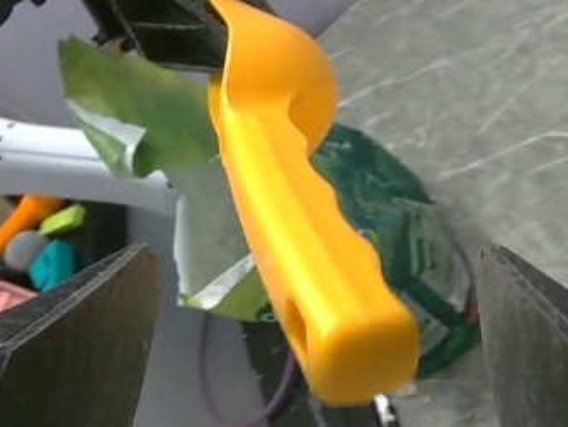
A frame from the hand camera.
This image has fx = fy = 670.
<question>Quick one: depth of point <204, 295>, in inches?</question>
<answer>15.5 in</answer>
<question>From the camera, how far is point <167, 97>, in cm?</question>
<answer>43.5 cm</answer>
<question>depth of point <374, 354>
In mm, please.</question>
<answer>132 mm</answer>
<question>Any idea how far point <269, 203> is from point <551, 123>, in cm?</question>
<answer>43.2 cm</answer>
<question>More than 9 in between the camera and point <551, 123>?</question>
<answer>Yep</answer>
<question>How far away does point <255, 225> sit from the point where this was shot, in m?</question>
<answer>0.170 m</answer>
